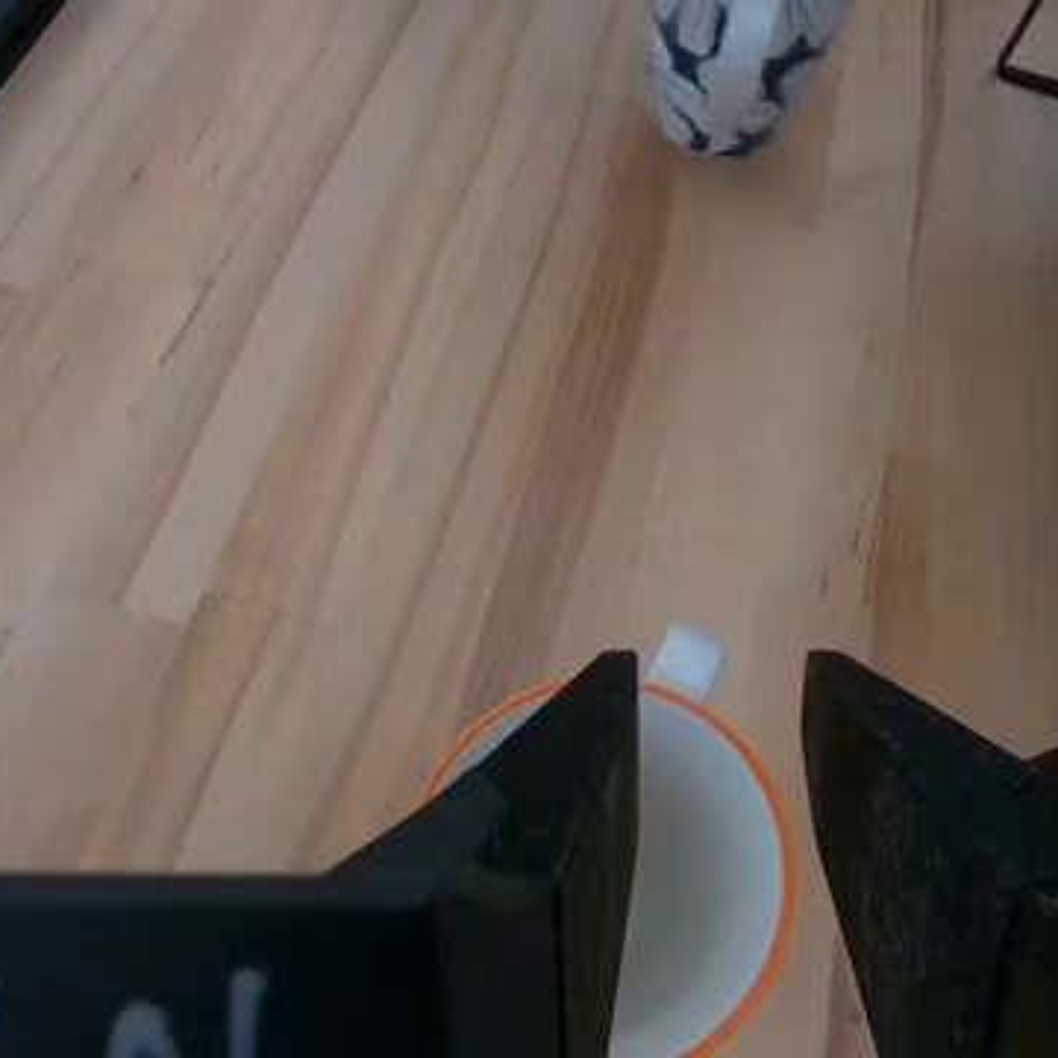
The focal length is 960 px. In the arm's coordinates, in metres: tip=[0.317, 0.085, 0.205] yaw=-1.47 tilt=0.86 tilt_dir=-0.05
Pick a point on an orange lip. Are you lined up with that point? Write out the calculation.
Orange lip: at (771, 794)
Where the gripper would land, going straight down: (568, 927)
Error right in the picture ~ 0.037 m
Error up in the picture ~ 0.017 m
Picture right, in the arm's axes = (cos(yaw), sin(yaw)) = (cos(-1.47), sin(-1.47)) = (0.101, -0.995)
Picture up, in the arm's axes = (-sin(yaw), cos(yaw)) = (0.995, 0.101)
Move = error right * picture right + error up * picture up = 0.037 * (0.101, -0.995) + 0.017 * (0.995, 0.101) = (0.021, -0.035) m
Goal = tip + move = (0.317, 0.085) + (0.021, -0.035) = (0.338, 0.050) m
Distance to move = sqrt(0.021**2 + (-0.035)**2) = 0.041 m
Lined up (within 0.02 m)? 0.041 >= 0.02, so no
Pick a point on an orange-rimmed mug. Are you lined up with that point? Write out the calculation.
Orange-rimmed mug: at (712, 883)
Where the gripper would land, going straight down: (568, 927)
Error right in the picture ~ 0.024 m
Error up in the picture ~ -0.001 m
Picture right, in the arm's axes = (cos(yaw), sin(yaw)) = (cos(-1.47), sin(-1.47)) = (0.101, -0.995)
Picture up, in the arm's axes = (-sin(yaw), cos(yaw)) = (0.995, 0.101)
Move = error right * picture right + error up * picture up = 0.024 * (0.101, -0.995) + (-0.001) * (0.995, 0.101) = (0.001, -0.024) m
Goal = tip + move = (0.317, 0.085) + (0.001, -0.024) = (0.318, 0.061) m
Distance to move = sqrt(0.001**2 + (-0.024)**2) = 0.024 m
Lined up (within 0.02 m)? 0.024 >= 0.02, so no
